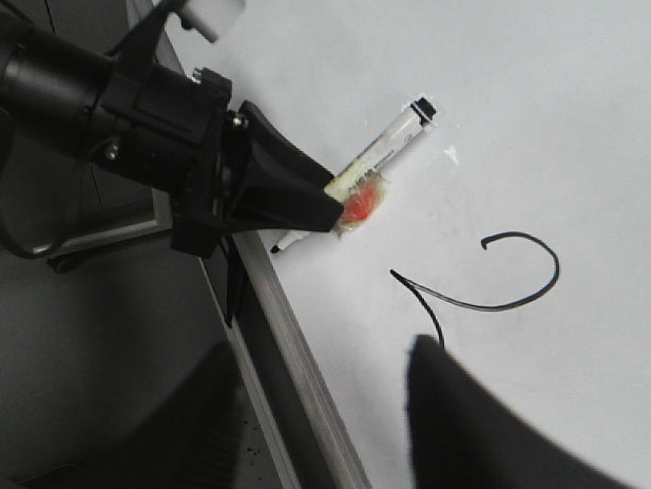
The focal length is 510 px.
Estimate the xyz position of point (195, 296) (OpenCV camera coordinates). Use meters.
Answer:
(-0.333, 0.133, 1.330)

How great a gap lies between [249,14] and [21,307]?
1104mm

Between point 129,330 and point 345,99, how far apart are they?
107.2cm

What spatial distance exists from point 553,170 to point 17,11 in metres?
0.268

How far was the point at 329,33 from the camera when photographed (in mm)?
374

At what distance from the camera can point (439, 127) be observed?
0.312m

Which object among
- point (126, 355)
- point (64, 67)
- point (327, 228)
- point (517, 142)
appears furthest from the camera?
point (126, 355)

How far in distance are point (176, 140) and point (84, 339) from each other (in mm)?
1132

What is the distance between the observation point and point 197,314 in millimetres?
1305

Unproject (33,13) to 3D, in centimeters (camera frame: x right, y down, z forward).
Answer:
(-44.1, -34.9, 78.0)

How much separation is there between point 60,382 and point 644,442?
120.9 cm

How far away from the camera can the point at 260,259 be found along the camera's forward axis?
1.228 ft

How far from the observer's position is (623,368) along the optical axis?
0.785 feet

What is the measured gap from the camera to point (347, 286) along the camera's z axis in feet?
1.082

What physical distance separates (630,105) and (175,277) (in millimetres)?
1230

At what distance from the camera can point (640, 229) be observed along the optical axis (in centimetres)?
24.4

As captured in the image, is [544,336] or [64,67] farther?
[544,336]

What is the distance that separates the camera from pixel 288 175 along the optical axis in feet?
0.908

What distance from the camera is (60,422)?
1115mm

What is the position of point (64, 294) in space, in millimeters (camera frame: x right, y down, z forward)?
(-640, 121, 1281)

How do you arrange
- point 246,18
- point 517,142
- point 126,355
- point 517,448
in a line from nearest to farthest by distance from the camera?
point 517,448 < point 517,142 < point 246,18 < point 126,355

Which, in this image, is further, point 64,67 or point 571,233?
point 571,233

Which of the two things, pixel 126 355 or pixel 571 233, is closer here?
pixel 571 233
